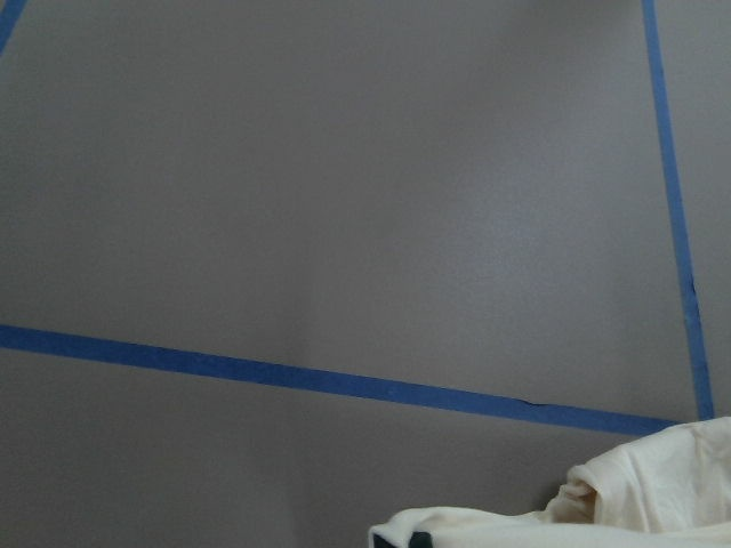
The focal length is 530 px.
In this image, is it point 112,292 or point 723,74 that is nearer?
point 112,292

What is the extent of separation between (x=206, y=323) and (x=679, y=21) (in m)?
0.384

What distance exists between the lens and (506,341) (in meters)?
0.268

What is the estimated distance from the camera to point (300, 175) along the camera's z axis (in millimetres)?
282

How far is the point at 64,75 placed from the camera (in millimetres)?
280

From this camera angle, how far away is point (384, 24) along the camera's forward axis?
1.081 ft

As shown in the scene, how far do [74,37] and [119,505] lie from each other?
0.799ft

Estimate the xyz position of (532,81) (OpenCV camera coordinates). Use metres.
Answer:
(0.105, -0.123, 0.333)

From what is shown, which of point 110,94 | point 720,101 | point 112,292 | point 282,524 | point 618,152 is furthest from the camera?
point 720,101

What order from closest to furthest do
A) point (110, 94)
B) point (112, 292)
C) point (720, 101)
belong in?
point (112, 292) < point (110, 94) < point (720, 101)

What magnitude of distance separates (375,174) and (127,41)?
156 mm

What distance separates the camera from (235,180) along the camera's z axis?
0.274 m

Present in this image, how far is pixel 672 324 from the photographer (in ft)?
0.945

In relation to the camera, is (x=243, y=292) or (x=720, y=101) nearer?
(x=243, y=292)

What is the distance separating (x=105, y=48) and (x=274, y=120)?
0.330 feet

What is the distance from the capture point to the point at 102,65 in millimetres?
286

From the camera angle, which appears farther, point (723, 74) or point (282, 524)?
point (723, 74)

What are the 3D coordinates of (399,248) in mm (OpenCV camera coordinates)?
(17, -15, 277)

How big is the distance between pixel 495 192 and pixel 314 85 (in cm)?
12.0

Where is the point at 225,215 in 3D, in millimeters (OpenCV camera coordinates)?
(-71, -31, 267)

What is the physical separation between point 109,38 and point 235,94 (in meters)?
0.077

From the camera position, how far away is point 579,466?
24.2 cm

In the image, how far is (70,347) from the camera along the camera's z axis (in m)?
0.233
